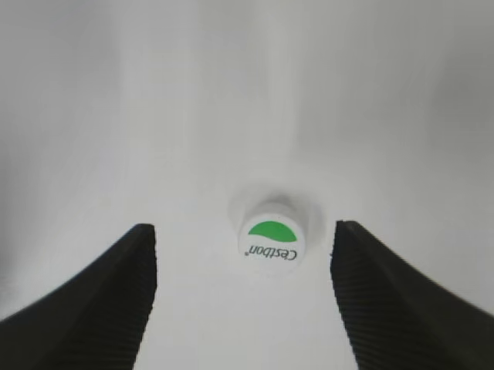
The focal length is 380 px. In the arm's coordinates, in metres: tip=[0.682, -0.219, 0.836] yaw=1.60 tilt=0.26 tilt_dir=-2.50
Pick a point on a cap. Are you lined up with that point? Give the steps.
Cap: pixel (273, 236)
Spot straight below the gripper: (258, 208)
Gap right in the picture ≈ 0.007 m
Gap up in the picture ≈ -0.011 m
Picture right, in the arm's axes = (cos(yaw), sin(yaw)) = (cos(1.60), sin(1.60)) = (-0.029, 1.000)
Picture up, in the arm's axes = (-sin(yaw), cos(yaw)) = (-1.000, -0.029)
Move = gap right · picture right + gap up · picture up = 0.007 · (-0.029, 1.000) + (-0.011) · (-1.000, -0.029) = (0.011, 0.007) m
New position = tip + move = (0.682, -0.219) + (0.011, 0.007) = (0.693, -0.212) m
Length of the move = √(0.011² + 0.007²) = 0.013 m
Lined up (within 0.02 m)? 0.013 < 0.02, so yes
